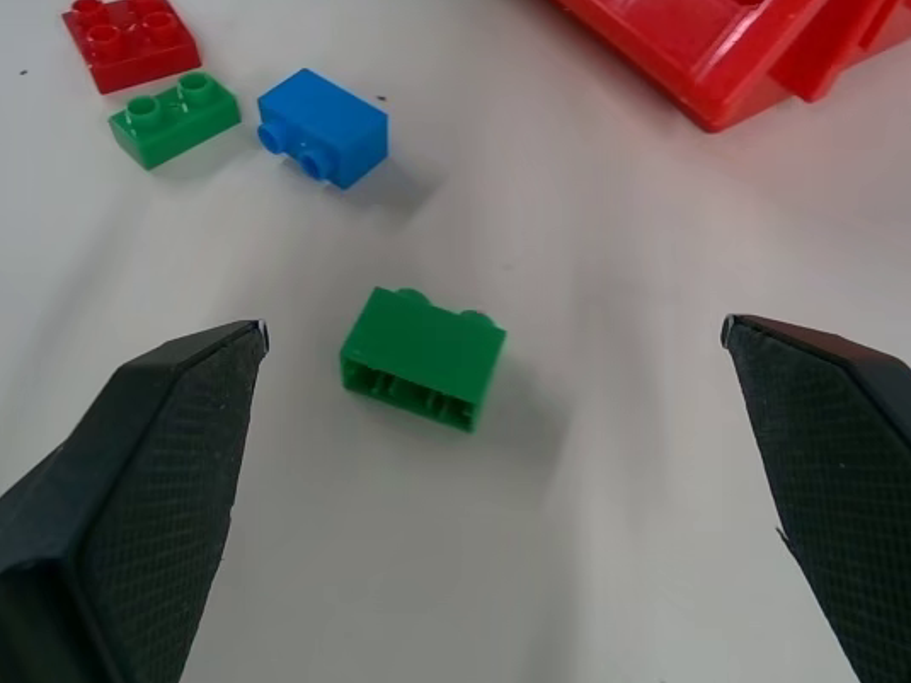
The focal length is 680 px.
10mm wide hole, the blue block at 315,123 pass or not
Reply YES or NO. NO
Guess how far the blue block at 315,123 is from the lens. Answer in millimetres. 190
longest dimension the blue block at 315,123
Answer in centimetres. 3.9
